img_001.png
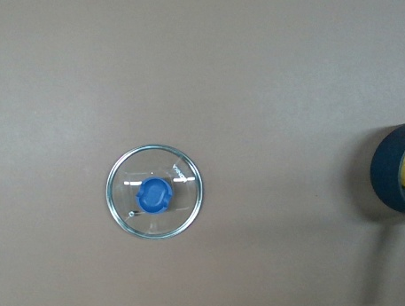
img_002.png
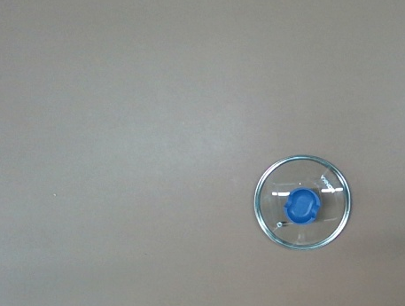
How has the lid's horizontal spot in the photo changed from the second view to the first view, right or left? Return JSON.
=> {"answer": "left"}
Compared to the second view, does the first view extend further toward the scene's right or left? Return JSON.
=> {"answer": "right"}
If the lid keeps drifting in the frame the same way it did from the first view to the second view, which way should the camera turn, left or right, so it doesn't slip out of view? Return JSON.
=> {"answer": "right"}
